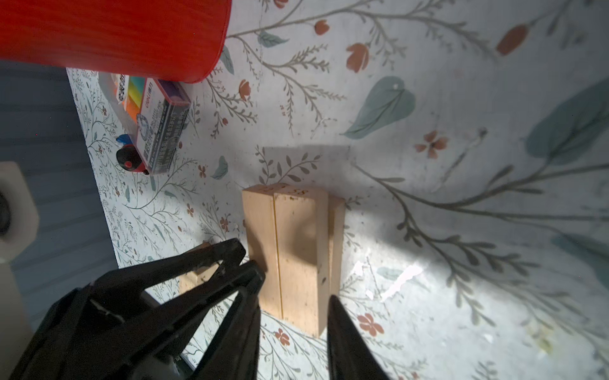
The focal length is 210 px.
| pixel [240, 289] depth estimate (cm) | 11.5 |
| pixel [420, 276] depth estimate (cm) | 10.4 |
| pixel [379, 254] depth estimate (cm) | 11.4 |
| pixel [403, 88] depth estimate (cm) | 9.1 |
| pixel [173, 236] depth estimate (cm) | 26.9 |
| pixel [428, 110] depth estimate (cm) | 8.8 |
